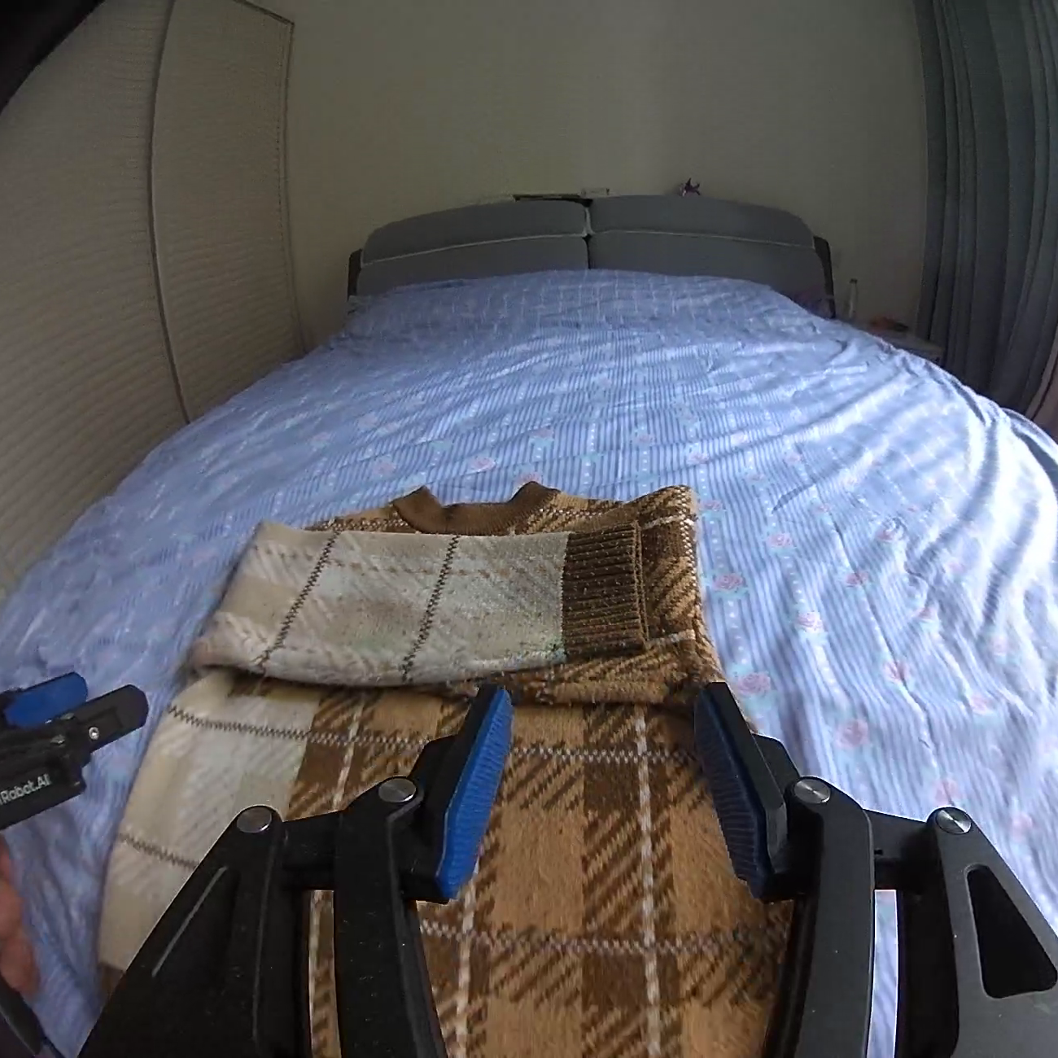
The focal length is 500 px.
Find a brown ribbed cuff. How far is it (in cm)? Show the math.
Pixel: (601, 563)
Endpoints: (562, 595), (643, 588)
Span in pixels = √((643 − 562)² + (595 − 588)²) = 81 px
Physical span ≈ 4.7 cm
Distance from the camera = focal length × physical span / span in pixels = 500 × 4.7 / 81 = 29.0 cm
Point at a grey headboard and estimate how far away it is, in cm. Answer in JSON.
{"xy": [642, 233], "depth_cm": 154.9}
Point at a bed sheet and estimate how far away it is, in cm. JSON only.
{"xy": [950, 618], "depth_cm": 30.5}
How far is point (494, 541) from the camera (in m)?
0.34
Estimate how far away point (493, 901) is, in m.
0.18
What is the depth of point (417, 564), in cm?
32.7
